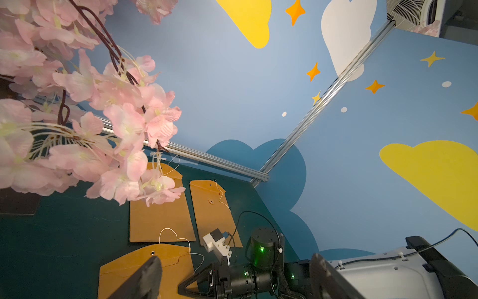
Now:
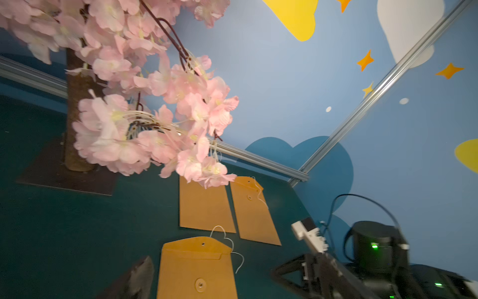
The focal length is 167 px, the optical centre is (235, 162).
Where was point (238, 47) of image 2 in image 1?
[195, 47]
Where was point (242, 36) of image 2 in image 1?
[198, 37]
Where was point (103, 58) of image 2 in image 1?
[2, 47]
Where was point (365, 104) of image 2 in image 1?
[315, 110]
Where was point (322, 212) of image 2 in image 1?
[281, 209]
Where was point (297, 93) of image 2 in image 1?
[256, 97]
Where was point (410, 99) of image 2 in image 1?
[348, 109]
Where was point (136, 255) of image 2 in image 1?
[69, 284]
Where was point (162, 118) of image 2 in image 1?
[87, 129]
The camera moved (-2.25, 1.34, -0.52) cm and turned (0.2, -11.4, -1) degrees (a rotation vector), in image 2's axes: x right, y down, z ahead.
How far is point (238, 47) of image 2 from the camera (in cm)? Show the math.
In image 1: (195, 47)
Lens distortion: small, but non-square pixels can throw off triangulation
Estimated depth ≈ 48.9 cm
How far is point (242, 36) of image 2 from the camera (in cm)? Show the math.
In image 1: (198, 37)
Lens distortion: small, but non-square pixels can throw off triangulation
Estimated depth ≈ 47.5 cm
